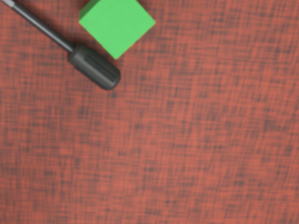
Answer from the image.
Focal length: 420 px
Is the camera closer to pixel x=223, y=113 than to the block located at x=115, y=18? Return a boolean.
False
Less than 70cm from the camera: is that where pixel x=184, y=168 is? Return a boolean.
True
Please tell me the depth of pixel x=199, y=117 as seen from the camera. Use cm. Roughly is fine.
38cm.
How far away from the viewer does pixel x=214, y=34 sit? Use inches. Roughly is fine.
14in.
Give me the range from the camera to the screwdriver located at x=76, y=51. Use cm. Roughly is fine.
32cm.
